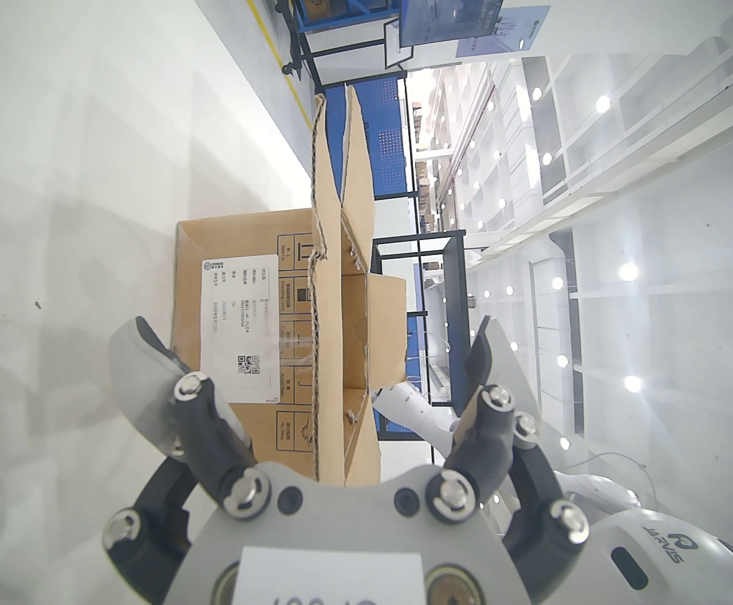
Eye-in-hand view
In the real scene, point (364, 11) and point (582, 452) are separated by 6.66 meters, point to point.
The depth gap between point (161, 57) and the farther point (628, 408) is 3.47 meters.
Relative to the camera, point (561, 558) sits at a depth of 0.06 meters.
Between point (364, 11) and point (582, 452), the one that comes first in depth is point (364, 11).
